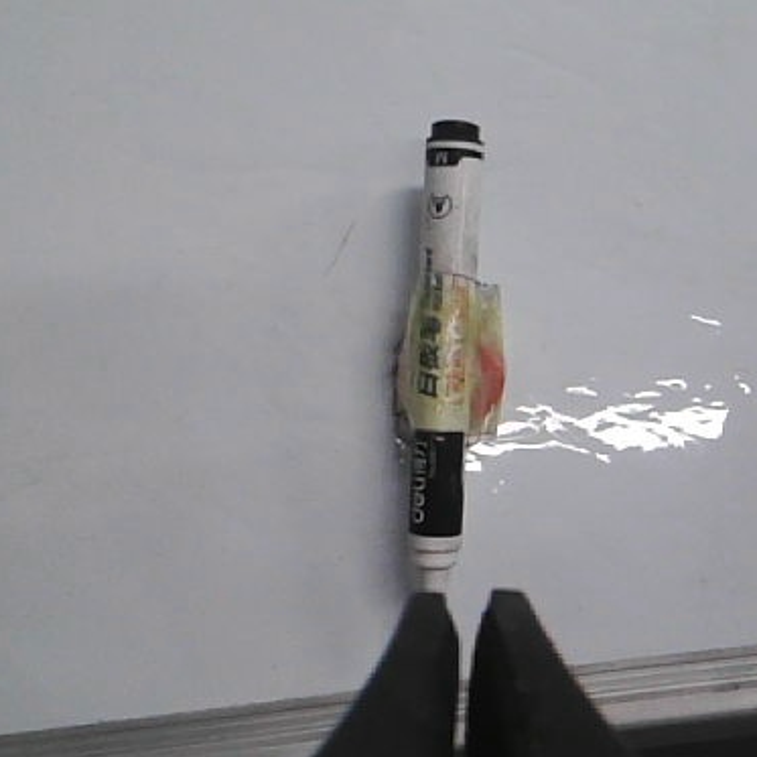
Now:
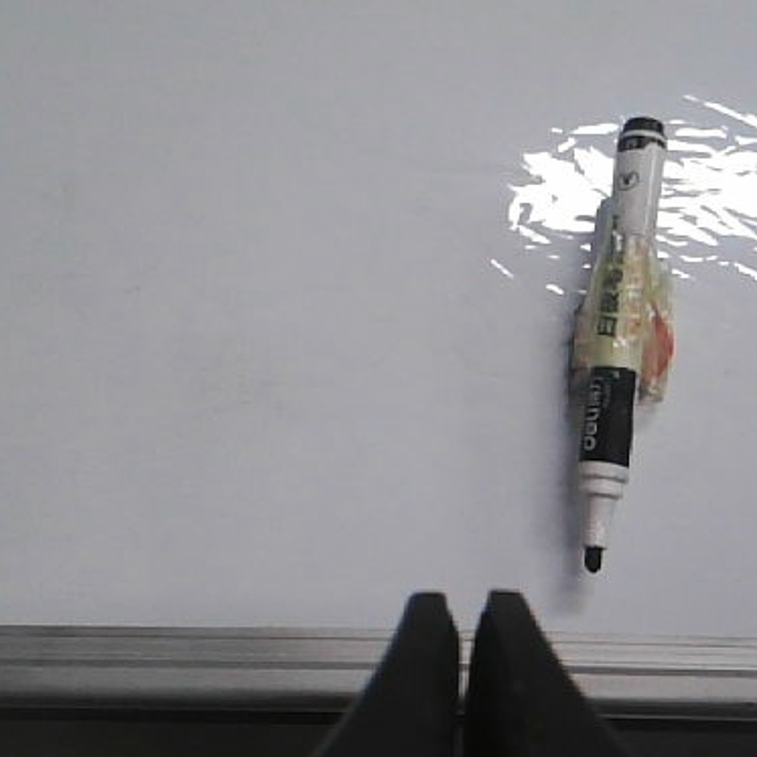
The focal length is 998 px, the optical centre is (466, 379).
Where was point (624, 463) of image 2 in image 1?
[455, 533]
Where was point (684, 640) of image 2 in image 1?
hidden
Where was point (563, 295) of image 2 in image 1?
[380, 316]
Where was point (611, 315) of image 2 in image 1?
[432, 372]
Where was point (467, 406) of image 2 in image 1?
[286, 459]
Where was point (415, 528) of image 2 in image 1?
[242, 600]
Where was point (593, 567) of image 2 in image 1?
hidden
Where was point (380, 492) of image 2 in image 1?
[200, 566]
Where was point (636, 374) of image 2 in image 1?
[463, 433]
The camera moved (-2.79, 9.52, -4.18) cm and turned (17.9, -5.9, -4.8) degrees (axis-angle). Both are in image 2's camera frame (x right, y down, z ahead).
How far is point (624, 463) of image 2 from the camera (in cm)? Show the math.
Match in image 1: (455, 533)
Lens distortion: small
Without the rotation = (455, 533) rotated by (-17.9, 5.9, 4.8) degrees = (535, 884)
Parallax in y = 884 - 463 = 421 px
Pixels from centre = 884 - 379 = 505 px
Depth = (focal length * move down - pixels from centre * move ahead) / parallax = (998 * 9.52 - 505 * (-4.18)) / 421 = (9500.96 - (-2110.9)) / 421 = 11611.86 / 421 = 27.6 cm
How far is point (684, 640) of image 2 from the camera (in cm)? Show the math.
Match in image 1: hidden, so can't triangulate
Depth: about 28.3 cm
